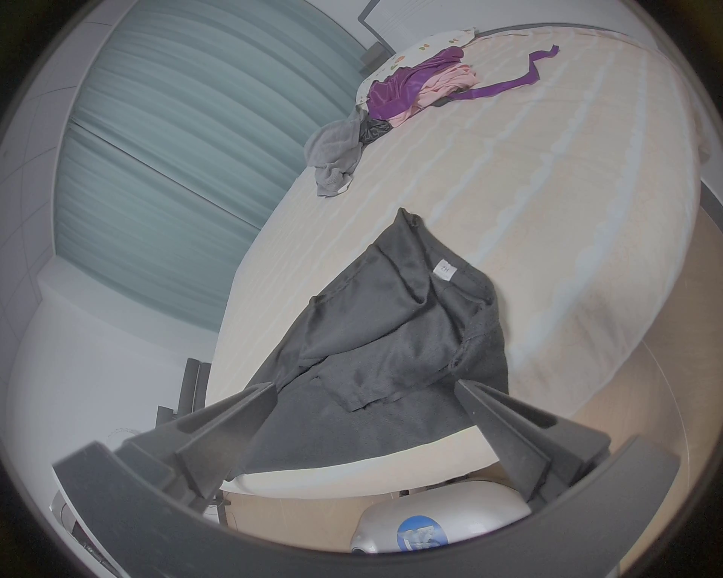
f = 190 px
[request] Tell me the distance between the camera and the surface at (452, 399).
[A] 30.4 cm [B] 19.0 cm [C] 11.8 cm
[reply] [C]
[request] What depth does the camera see the surface at (215, 268) at?
[A] 168.7 cm [B] 82.7 cm [C] 57.9 cm [D] 118.1 cm
[reply] [A]
[request] dist the surface at (526, 175) to the surface at (222, 168)?
[A] 330.5 cm [B] 98.4 cm [C] 605.8 cm [D] 180.3 cm
[reply] [D]
[request] Check if the surface at (397, 447) is closer to camera than the surface at (259, 146).
[A] Yes [B] No
[reply] [A]
